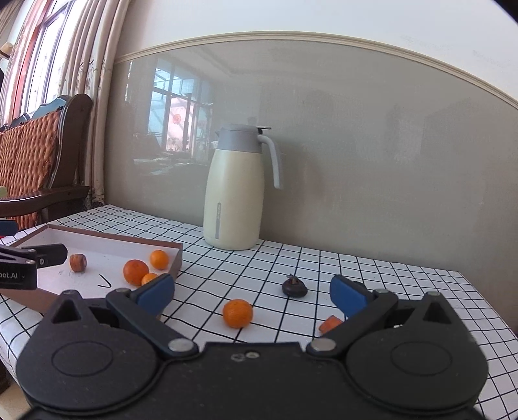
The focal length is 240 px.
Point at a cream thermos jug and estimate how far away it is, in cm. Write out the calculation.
Position in the image: (236, 191)
Opposite edges: (237, 250), (250, 125)
Size in pixels = sqrt((250 - 237)**2 + (250 - 125)**2) = 126 px
Physical size ~ 27.4 cm
Depth = focal length * physical size / size in pixels = 240 * 27.4 / 126 = 52.2 cm
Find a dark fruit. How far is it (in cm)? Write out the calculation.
Position in the image: (293, 287)
Opposite edges: (287, 296), (301, 280)
Size in pixels = sqrt((301 - 287)**2 + (296 - 280)**2) = 21 px
Physical size ~ 3.5 cm
Depth = focal length * physical size / size in pixels = 240 * 3.5 / 21 = 40.0 cm
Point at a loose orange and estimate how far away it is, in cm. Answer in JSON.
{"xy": [238, 313], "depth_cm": 28.6}
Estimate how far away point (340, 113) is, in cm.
52.8
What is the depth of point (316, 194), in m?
0.589
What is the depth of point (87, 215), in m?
0.618
